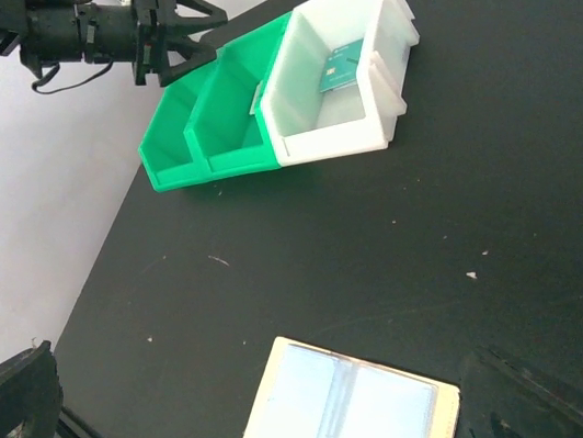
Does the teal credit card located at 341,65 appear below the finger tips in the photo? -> no
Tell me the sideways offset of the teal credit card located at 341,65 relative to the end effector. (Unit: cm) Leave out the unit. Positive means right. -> 9.4
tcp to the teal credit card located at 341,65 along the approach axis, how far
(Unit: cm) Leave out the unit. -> 43.9
